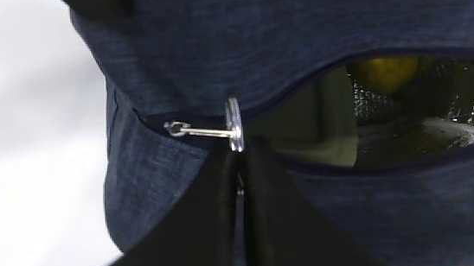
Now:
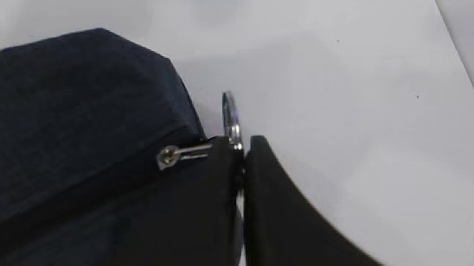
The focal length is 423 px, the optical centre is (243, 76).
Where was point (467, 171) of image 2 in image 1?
out of view
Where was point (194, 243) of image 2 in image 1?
on the gripper
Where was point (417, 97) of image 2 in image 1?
out of view
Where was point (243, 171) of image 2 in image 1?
on the gripper
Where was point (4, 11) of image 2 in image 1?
out of view
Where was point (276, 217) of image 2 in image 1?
on the gripper
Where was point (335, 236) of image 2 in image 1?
on the gripper
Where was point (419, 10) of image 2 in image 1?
out of view
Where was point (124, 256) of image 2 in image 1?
on the gripper
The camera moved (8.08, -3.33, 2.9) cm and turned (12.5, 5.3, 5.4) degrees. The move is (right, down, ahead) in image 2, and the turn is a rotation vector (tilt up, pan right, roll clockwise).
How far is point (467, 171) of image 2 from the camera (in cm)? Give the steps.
Match in image 1: out of view, so can't triangulate
Depth ≈ 38.6 cm
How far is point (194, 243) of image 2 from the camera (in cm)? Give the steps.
Match in image 1: it moves with the camera, so can't triangulate
Depth ≈ 7.0 cm
